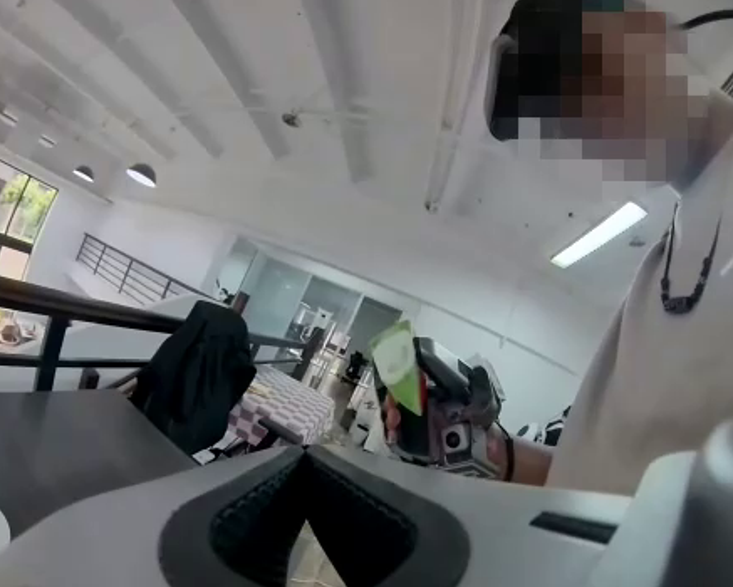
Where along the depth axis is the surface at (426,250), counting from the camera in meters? Roughly 3.50 meters from the viewpoint.
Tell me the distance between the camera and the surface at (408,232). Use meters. It's 3.59 meters away.
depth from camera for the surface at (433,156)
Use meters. 2.57 meters.
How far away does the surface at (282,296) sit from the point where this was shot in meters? Estimated at 5.14 meters.
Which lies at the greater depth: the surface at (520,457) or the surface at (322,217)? It's the surface at (322,217).
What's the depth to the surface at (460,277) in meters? About 3.36 meters.
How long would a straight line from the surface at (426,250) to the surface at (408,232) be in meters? It's about 0.37 meters.
